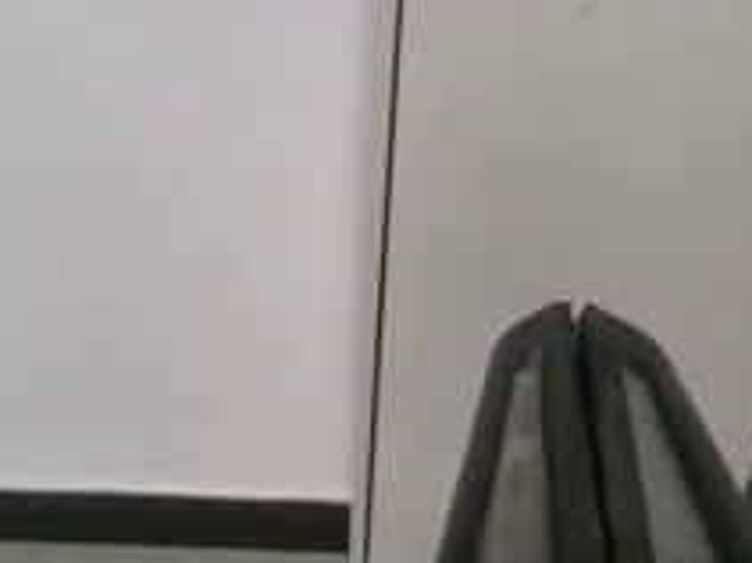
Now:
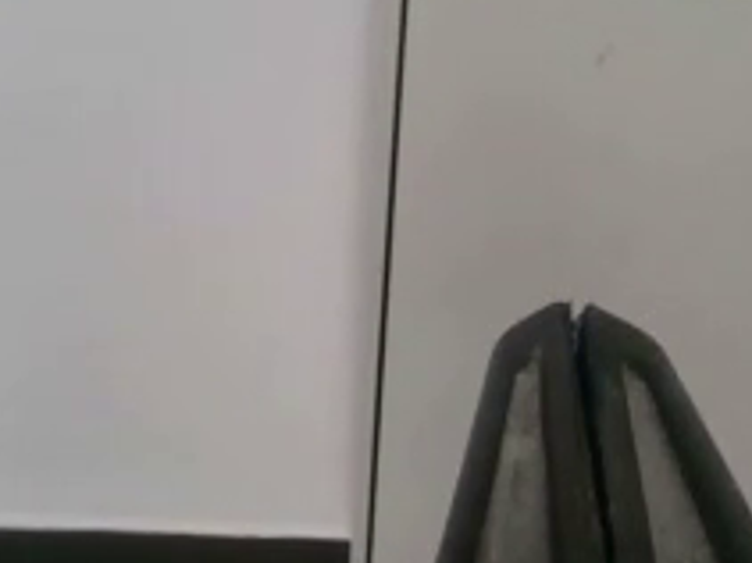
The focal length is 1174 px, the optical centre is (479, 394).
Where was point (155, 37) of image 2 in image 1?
[165, 7]
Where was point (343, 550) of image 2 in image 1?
[344, 513]
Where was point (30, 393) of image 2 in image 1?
[42, 356]
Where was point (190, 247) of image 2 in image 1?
[198, 212]
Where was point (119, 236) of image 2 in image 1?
[129, 202]
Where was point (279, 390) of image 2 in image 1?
[283, 353]
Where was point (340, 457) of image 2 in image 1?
[340, 421]
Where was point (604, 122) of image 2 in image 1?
[588, 71]
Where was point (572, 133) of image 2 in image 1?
[558, 81]
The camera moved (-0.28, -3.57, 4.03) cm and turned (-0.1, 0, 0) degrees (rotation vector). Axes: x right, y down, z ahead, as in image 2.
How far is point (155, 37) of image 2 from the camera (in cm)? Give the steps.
In image 1: (165, 7)
Lens distortion: small
Without the rotation = (165, 7) rotated by (0.1, 0, 0) degrees = (165, 5)
Parallax in y = 5 - 37 = -32 px
Pixels from centre = 5 - 394 = -389 px
Depth = (focal length * move down - pixels from centre * move ahead) / parallax = (1174 * (-3.57) - (-389) * 4.03) / (-32) = (-4191.18 - (-1567.67)) / (-32) = -2623.51 / (-32) = 82.0 cm
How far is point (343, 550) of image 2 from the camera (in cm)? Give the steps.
In image 1: (344, 513)
Lens distortion: small
Without the rotation = (344, 513) rotated by (0.1, 0, 0) degrees = (344, 511)
Parallax in y = 511 - 550 = -39 px
Pixels from centre = 511 - 394 = 117 px
Depth = (focal length * move down - pixels from centre * move ahead) / parallax = (1174 * (-3.57) - 117 * 4.03) / (-39) = (-4191.18 - 471.51) / (-39) = -4662.69 / (-39) = 119.6 cm
